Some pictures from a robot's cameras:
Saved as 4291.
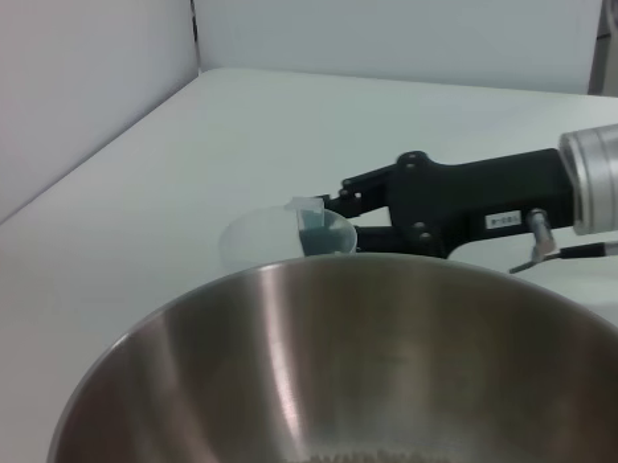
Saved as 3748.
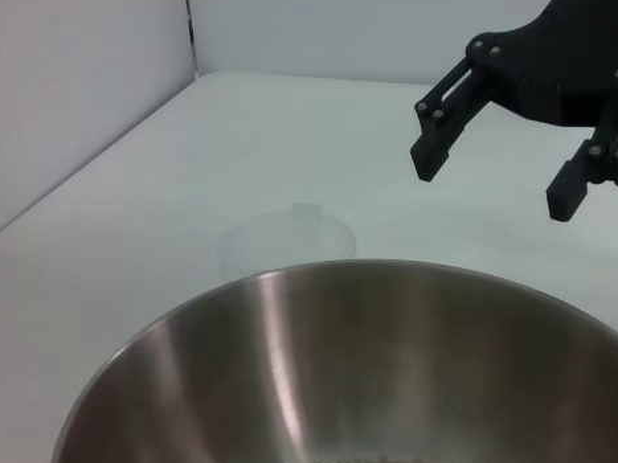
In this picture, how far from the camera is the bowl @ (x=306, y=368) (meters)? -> approximately 0.379 meters
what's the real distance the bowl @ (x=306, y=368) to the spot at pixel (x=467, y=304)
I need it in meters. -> approximately 0.081 meters
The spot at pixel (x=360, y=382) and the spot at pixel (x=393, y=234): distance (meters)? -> approximately 0.196 meters
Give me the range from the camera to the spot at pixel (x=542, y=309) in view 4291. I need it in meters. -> approximately 0.347 meters
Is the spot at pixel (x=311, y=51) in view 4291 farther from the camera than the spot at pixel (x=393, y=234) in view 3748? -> yes
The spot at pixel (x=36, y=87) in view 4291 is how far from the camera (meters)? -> approximately 0.604 meters
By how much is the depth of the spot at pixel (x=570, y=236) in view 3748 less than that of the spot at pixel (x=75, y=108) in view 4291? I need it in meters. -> 0.103 meters
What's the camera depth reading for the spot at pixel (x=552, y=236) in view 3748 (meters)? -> approximately 0.552 meters
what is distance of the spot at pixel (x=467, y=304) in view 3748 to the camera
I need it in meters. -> approximately 0.366 meters
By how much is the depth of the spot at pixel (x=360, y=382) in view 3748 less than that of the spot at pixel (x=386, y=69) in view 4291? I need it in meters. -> 0.423 meters
